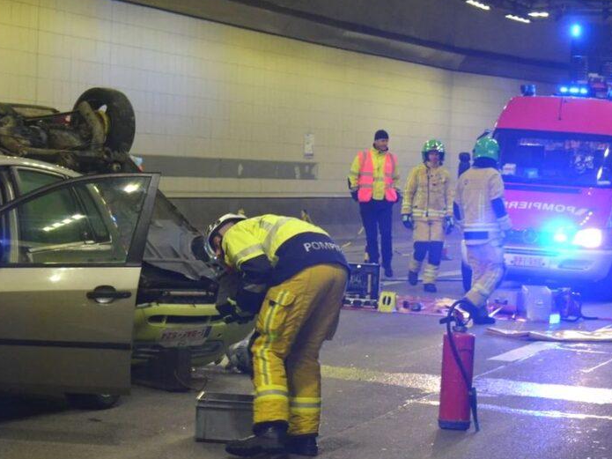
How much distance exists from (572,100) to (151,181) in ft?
33.6

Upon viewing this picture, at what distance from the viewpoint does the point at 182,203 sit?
77.4 feet

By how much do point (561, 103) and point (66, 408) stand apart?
10.5 meters

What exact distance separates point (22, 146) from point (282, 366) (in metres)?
4.24

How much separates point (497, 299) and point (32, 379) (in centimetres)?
809

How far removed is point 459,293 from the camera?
1735cm

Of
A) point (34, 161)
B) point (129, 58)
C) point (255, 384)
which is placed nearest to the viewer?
point (255, 384)

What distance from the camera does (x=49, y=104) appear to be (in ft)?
67.5

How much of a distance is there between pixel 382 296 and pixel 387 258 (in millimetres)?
4191

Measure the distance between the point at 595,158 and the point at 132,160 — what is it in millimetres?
7749

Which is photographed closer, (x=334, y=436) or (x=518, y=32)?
(x=334, y=436)

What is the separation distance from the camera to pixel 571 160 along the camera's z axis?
17196mm

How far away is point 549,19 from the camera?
36.0m

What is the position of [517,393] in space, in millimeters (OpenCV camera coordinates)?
(1603, 1244, 10113)

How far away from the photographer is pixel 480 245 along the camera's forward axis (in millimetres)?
14137

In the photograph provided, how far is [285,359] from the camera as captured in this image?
25.6 feet

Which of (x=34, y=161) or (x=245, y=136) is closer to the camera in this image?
(x=34, y=161)

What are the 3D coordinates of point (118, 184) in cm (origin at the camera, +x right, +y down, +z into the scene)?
(-125, -30, 876)

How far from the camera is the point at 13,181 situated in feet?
28.6

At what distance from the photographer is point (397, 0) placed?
2923 centimetres

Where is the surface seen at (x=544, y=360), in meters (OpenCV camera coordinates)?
(2.12, 1.17, 11.86)

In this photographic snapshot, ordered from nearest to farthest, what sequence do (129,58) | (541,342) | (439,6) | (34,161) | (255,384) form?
(255,384) → (34,161) → (541,342) → (129,58) → (439,6)
